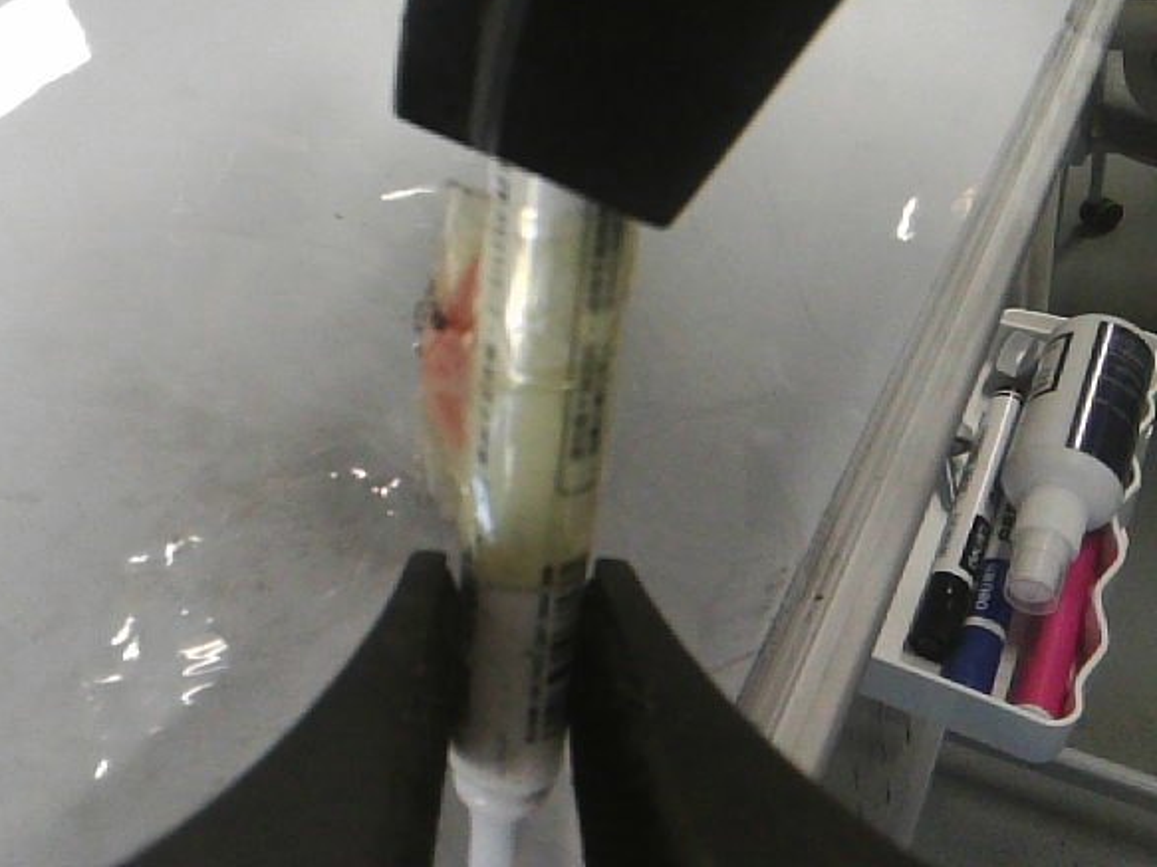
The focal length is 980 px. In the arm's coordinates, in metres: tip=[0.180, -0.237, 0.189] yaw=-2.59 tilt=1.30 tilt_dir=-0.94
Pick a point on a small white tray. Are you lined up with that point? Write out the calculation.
Small white tray: pixel (965, 697)
Spot straight below the gripper: (519, 629)
Error right in the image ≈ 0.101 m
Error up in the image ≈ 0.129 m (as if seen from straight overhead; perspective puts the point's pixel below the landing spot)
Image right, in the arm's axes = (cos(yaw), sin(yaw)) = (cos(-2.59), sin(-2.59)) = (-0.852, -0.524)
Image up, in the arm's axes = (-sin(yaw), cos(yaw)) = (0.524, -0.852)
Move = error right · image right + error up · image up = 0.101 · (-0.852, -0.524) + 0.129 · (0.524, -0.852) = (-0.018, -0.163) m
Target = tip + move = (0.180, -0.237) + (-0.018, -0.163) = (0.162, -0.400) m
Length of the move = √((-0.018)² + (-0.163)²) = 0.164 m
Lined up (within 0.02 m)? 0.164 ≥ 0.02, so no
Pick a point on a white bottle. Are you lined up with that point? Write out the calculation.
White bottle: pixel (1098, 413)
Spot straight below the gripper: (519, 629)
Error right in the image ≈ 0.184 m
Error up in the image ≈ 0.223 m
Image right, in the arm's axes = (cos(yaw), sin(yaw)) = (cos(-2.59), sin(-2.59)) = (-0.852, -0.524)
Image up, in the arm's axes = (-sin(yaw), cos(yaw)) = (0.524, -0.852)
Move = error right · image right + error up · image up = 0.184 · (-0.852, -0.524) + 0.223 · (0.524, -0.852) = (-0.040, -0.286) m
Target = tip + move = (0.180, -0.237) + (-0.040, -0.286) = (0.140, -0.523) m
Length of the move = √((-0.040)² + (-0.286)²) = 0.289 m
Lined up (within 0.02 m)? 0.289 ≥ 0.02, so no
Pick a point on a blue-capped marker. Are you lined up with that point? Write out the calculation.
Blue-capped marker: pixel (979, 643)
Spot straight below the gripper: (519, 629)
Error right in the image ≈ 0.114 m
Error up in the image ≈ 0.151 m
Image right, in the arm's axes = (cos(yaw), sin(yaw)) = (cos(-2.59), sin(-2.59)) = (-0.852, -0.524)
Image up, in the arm's axes = (-sin(yaw), cos(yaw)) = (0.524, -0.852)
Move = error right · image right + error up · image up = 0.114 · (-0.852, -0.524) + 0.151 · (0.524, -0.852) = (-0.018, -0.188) m
Target = tip + move = (0.180, -0.237) + (-0.018, -0.188) = (0.162, -0.425) m
Length of the move = √((-0.018)² + (-0.188)²) = 0.189 m
Lined up (within 0.02 m)? 0.189 ≥ 0.02, so no
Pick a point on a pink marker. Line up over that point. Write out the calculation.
Pink marker: pixel (1064, 614)
Spot straight below the gripper: (519, 629)
Error right in the image ≈ 0.146 m
Error up in the image ≈ 0.158 m
Image right, in the arm's axes = (cos(yaw), sin(yaw)) = (cos(-2.59), sin(-2.59)) = (-0.852, -0.524)
Image up, in the arm's axes = (-sin(yaw), cos(yaw)) = (0.524, -0.852)
Move = error right · image right + error up · image up = 0.146 · (-0.852, -0.524) + 0.158 · (0.524, -0.852) = (-0.042, -0.211) m
Target = tip + move = (0.180, -0.237) + (-0.042, -0.211) = (0.138, -0.448) m
Length of the move = √((-0.042)² + (-0.211)²) = 0.215 m
Already lined up (within 0.02 m)? 0.215 ≥ 0.02, so no
